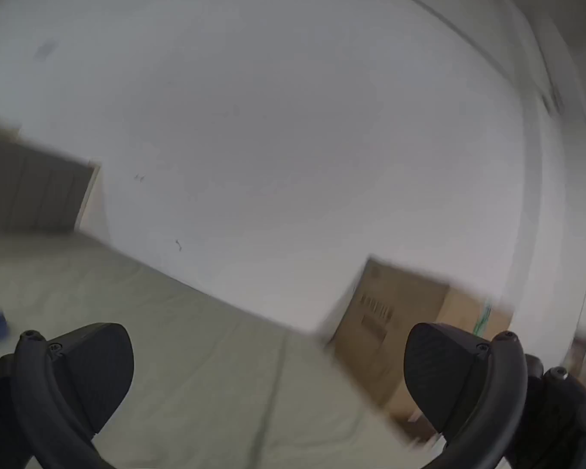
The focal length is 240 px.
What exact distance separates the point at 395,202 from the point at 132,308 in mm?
1310

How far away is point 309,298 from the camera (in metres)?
1.22

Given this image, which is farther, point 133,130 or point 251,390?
point 133,130

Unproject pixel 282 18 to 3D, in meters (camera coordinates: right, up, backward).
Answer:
(-0.027, 1.303, -1.092)

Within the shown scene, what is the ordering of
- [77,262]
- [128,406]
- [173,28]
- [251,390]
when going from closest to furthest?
[128,406], [251,390], [77,262], [173,28]

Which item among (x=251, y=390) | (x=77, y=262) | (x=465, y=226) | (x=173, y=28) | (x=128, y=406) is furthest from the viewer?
(x=465, y=226)

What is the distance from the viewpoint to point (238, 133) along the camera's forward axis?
3.601 feet

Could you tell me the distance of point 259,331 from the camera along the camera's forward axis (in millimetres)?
996

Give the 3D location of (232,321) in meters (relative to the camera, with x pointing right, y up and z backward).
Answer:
(-0.244, -0.368, -0.958)

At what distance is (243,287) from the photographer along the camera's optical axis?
1147mm

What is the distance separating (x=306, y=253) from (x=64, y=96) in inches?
68.16

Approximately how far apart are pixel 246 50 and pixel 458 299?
151.0 centimetres

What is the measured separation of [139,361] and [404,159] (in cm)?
148.4

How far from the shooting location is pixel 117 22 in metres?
0.87

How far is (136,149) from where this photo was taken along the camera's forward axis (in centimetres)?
99.9

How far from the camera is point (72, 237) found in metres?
0.79

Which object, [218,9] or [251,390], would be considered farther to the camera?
[218,9]

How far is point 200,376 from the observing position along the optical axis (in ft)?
1.69

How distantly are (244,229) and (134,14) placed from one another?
1605mm

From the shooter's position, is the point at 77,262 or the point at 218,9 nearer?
the point at 77,262

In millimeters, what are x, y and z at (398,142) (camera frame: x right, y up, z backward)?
(619, 512, -1264)

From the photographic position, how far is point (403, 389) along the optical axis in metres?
0.67

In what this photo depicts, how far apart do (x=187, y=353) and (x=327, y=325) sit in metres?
0.82
